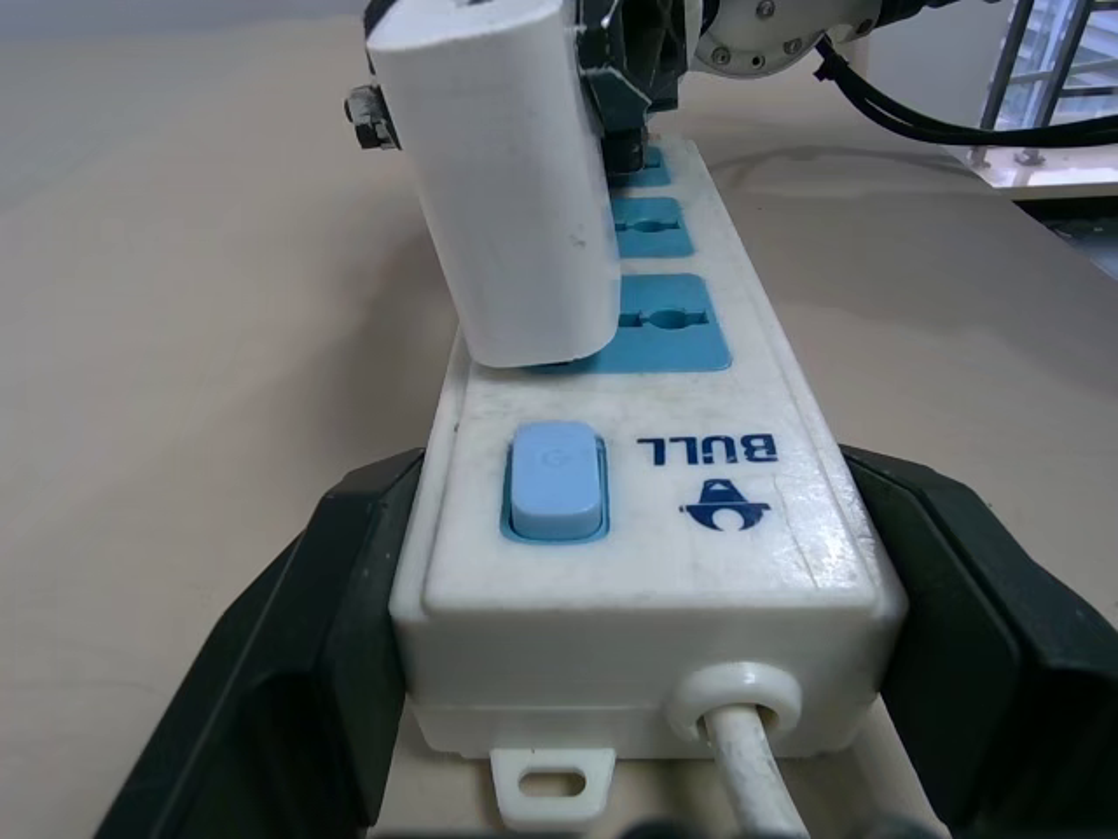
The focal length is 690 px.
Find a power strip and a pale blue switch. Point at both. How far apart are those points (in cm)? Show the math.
Power strip: at (736, 584), depth ~ 7.4 cm
Pale blue switch: at (556, 502), depth ~ 7.9 cm
Gap across the image ~ 2.1 cm
Depth gap = 7.9 - 7.4 = 0.5 cm
Total distance = sqrt(gap across the image**2 + depth gap**2) = sqrt(2.1**2 + 0.5**2) = 2.2 cm
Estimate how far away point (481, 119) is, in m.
0.08
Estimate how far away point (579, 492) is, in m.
0.08
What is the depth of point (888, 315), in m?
0.18
